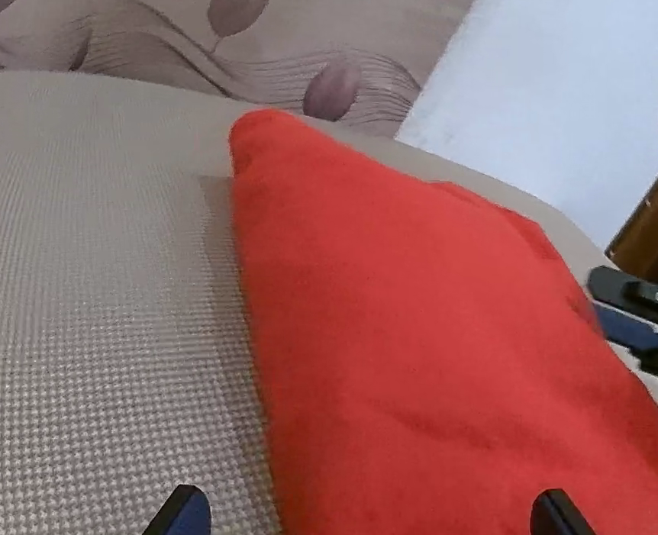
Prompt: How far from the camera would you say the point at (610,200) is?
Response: That's 72.5 centimeters.

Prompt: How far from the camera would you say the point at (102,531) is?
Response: That's 10.0 centimeters.

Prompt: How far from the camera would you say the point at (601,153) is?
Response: That's 65.1 centimeters.

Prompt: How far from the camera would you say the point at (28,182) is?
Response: That's 21.5 centimeters.

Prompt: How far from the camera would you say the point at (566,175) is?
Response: That's 66.1 centimeters.

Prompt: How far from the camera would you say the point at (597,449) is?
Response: That's 15.5 centimeters.

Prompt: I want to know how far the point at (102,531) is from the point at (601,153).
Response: The distance is about 78.4 centimeters.

